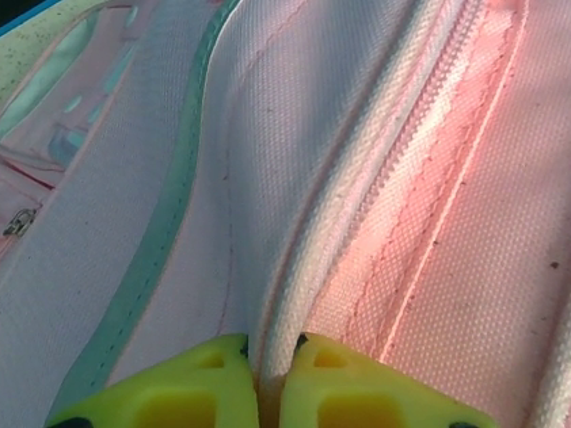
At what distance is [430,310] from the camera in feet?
0.335

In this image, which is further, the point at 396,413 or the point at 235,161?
the point at 235,161

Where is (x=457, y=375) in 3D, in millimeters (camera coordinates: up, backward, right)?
(-28, -97, 30)

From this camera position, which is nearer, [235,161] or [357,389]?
[357,389]

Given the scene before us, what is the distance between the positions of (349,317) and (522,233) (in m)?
0.039

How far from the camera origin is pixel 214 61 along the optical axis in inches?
4.71

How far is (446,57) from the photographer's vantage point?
0.321 feet

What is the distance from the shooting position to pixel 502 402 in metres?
0.094

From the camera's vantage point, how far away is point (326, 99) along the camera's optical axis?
0.314 feet

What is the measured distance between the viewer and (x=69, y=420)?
6.4 centimetres

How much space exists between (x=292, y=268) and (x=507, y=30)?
0.087 meters

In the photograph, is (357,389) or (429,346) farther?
(429,346)

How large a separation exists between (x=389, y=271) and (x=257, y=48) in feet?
0.176

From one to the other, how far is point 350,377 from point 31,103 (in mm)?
373

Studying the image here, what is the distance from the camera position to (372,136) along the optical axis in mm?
90

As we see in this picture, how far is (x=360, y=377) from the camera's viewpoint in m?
0.076

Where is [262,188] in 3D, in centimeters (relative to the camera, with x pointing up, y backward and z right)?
(0.5, -9.4, -0.4)

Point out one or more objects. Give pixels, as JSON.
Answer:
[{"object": "pink bag", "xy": [438, 117]}]
